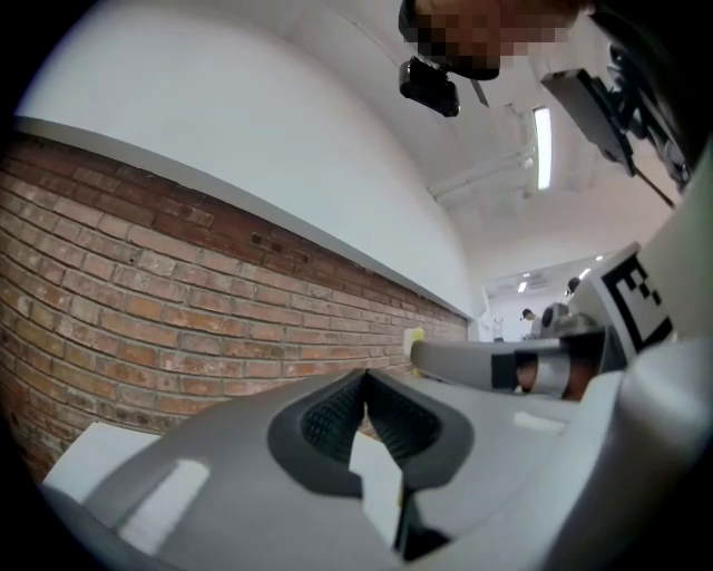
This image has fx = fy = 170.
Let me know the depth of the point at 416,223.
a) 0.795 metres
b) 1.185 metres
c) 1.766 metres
b
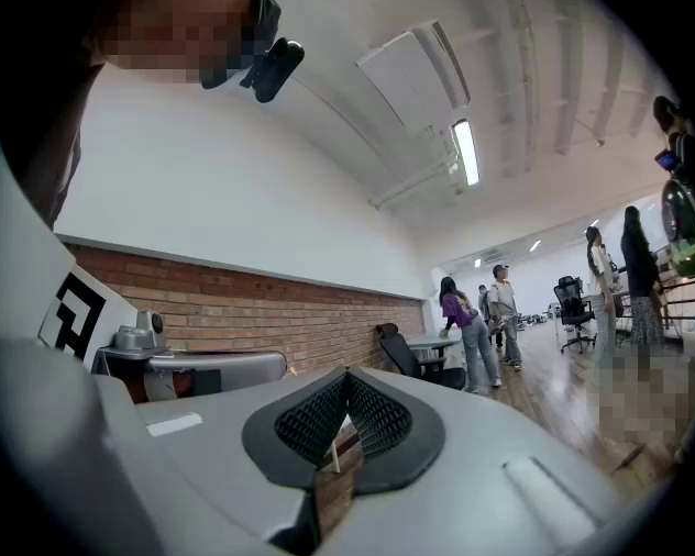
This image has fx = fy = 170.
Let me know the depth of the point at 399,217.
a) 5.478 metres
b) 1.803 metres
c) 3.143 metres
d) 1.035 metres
c
